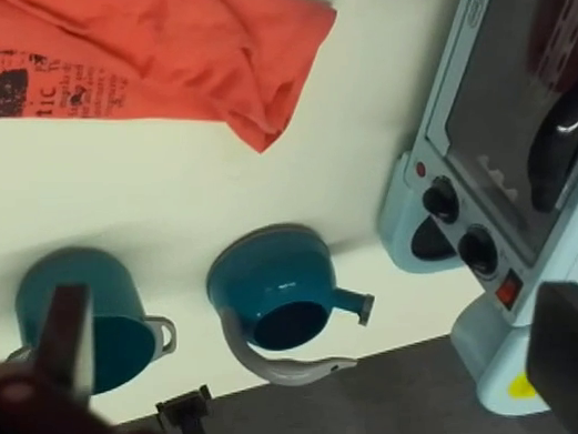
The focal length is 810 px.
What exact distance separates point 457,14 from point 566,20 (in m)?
0.07

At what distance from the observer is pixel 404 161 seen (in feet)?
2.42

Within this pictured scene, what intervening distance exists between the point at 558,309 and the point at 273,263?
59.0 cm

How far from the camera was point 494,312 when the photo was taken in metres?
0.66

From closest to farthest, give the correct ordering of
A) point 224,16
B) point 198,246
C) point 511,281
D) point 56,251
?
point 224,16 < point 511,281 < point 56,251 < point 198,246

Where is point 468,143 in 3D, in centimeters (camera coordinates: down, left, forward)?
(-5.8, -13.8, 67.6)

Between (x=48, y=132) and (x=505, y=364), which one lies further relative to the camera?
(x=505, y=364)

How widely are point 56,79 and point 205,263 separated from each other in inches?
10.88

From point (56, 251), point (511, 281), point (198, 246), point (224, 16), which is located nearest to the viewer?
point (224, 16)

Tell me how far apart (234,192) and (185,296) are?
140 mm

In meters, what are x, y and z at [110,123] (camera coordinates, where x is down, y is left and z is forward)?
(-0.072, 0.136, 0.609)

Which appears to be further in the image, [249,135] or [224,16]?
[249,135]

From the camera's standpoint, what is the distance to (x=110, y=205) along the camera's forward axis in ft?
2.20

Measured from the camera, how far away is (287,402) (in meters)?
1.18

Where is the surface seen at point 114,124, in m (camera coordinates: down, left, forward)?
(-0.071, 0.133, 0.611)

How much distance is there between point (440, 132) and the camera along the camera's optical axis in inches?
26.57

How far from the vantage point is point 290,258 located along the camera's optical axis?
751mm

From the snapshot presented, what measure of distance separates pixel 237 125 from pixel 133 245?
160mm

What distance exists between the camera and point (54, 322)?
13.3 centimetres

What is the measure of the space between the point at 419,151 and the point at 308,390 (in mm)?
587

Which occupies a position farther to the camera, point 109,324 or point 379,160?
point 379,160

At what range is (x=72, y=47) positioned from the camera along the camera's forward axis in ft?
1.74

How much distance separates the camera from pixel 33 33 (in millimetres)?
512
